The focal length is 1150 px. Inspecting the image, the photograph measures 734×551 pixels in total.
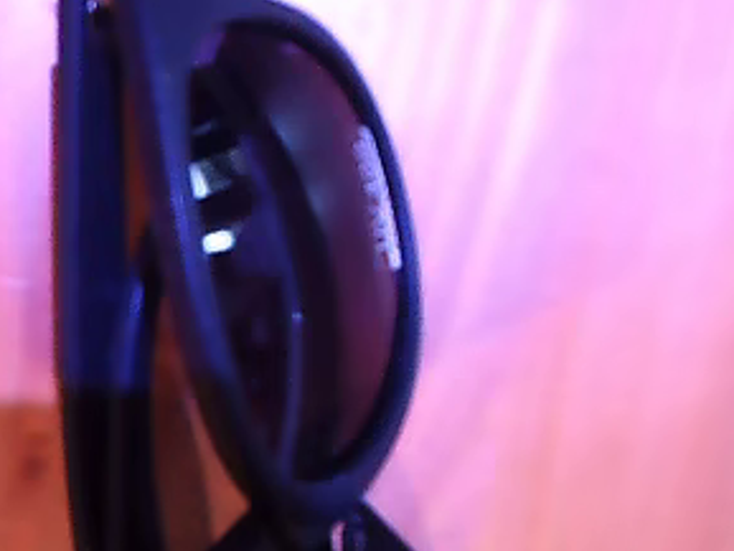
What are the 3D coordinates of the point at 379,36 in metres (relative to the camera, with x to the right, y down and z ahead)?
(0.002, -0.031, 0.153)

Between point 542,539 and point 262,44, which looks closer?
point 262,44

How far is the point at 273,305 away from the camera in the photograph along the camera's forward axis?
12.7 centimetres

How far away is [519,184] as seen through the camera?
0.159 m

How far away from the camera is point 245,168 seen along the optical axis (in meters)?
0.127

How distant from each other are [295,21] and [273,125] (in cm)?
1.2

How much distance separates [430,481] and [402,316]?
31mm

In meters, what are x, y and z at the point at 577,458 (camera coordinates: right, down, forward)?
(0.029, 0.026, 0.164)

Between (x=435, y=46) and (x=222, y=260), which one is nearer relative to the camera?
(x=222, y=260)

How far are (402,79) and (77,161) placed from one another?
0.051 m

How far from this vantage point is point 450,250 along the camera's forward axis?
0.157 metres

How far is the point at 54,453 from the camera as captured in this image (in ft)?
0.480

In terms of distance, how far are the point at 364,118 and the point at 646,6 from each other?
0.047 meters

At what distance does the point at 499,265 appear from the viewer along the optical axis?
159mm

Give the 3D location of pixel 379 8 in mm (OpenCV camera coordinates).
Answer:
(2, -35, 152)

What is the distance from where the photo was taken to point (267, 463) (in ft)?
0.373

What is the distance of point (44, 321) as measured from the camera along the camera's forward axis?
145 millimetres

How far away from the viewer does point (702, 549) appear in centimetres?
16.9

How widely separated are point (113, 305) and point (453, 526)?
6.1cm

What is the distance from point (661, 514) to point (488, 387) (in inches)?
1.26
